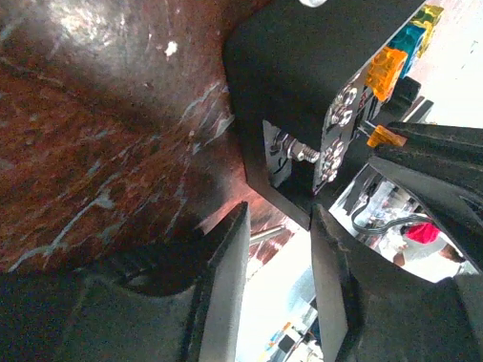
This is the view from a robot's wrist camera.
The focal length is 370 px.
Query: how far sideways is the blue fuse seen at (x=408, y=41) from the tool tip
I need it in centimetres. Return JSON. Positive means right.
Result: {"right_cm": 4.6}
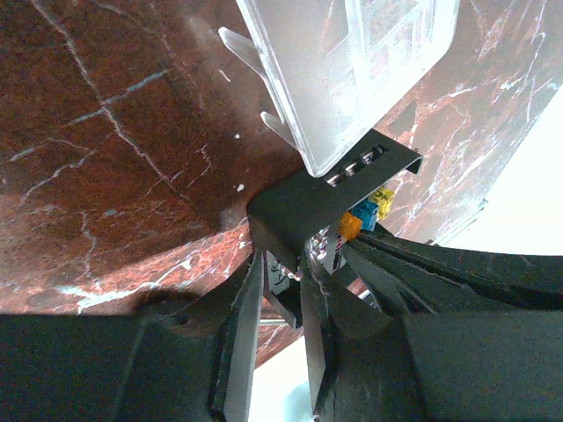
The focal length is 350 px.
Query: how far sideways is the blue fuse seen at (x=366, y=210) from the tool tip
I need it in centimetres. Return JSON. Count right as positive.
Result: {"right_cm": 4.7}
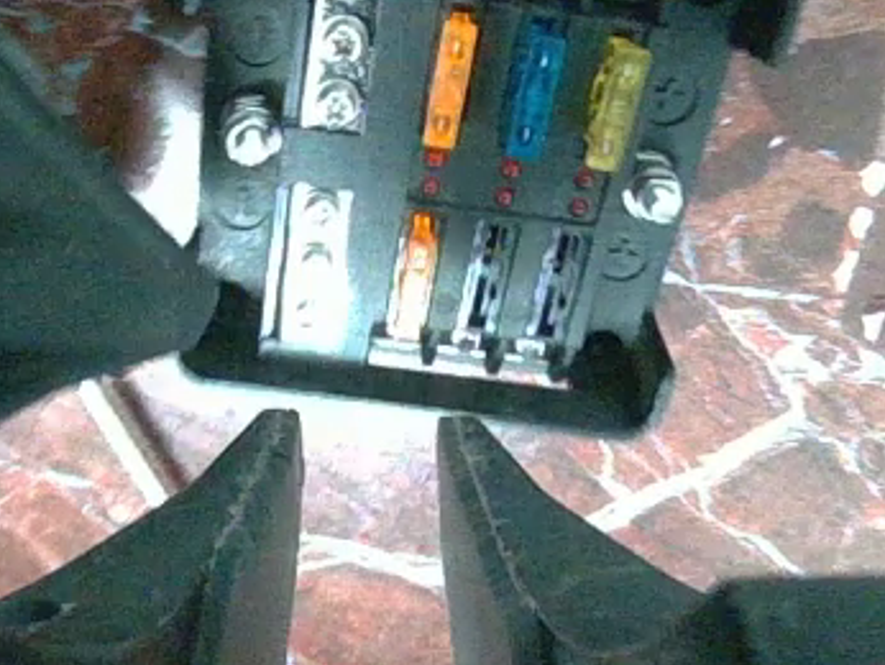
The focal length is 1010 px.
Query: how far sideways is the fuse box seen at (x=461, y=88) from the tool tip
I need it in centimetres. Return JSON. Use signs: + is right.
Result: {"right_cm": 1.8}
